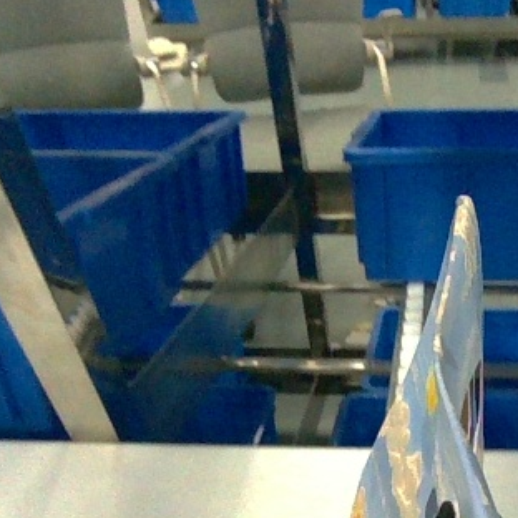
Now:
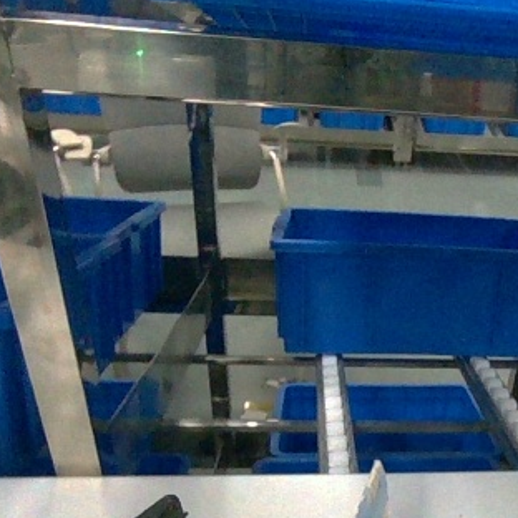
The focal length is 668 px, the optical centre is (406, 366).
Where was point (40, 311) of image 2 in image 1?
[5, 257]
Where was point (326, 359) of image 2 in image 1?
[411, 288]
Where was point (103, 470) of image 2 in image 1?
[121, 434]
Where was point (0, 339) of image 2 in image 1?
hidden
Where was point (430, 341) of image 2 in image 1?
out of view
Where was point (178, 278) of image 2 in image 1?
[263, 195]
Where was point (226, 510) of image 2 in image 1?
[245, 494]
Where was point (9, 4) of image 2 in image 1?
out of view
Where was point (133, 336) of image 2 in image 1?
[208, 260]
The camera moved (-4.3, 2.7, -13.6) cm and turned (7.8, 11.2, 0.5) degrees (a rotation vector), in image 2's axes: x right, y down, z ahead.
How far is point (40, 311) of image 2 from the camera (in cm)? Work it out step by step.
Same point in image 1: (5, 257)
Lens distortion: small
Corrected for the turn = (5, 257) rotated by (-7.8, -11.2, -0.5) degrees = (-192, 344)
Disparity in x = -192 - 40 = -232 px
Pixels from centre = -192 - 406 = -598 px
Depth = (focal length × move right - pixels from centre × move ahead) / disparity = (668 × (-4.3) - (-598) × (-13.6)) / (-232) = (-2872.4 - 8132.8) / (-232) = -11005.2 / (-232) = 47.4 cm
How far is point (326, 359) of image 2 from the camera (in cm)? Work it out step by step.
Same point in image 1: (411, 288)
Lens distortion: small
Corrected for the turn = (411, 288) rotated by (-7.8, -11.2, -0.5) degrees = (279, 380)
Disparity in x = 279 - 326 = -47 px
Pixels from centre = 279 - 406 = -127 px
Depth = (focal length × move right - pixels from centre × move ahead) / disparity = (668 × (-4.3) - (-127) × (-13.6)) / (-47) = (-2872.4 - 1727.2) / (-47) = -4599.6 / (-47) = 97.9 cm
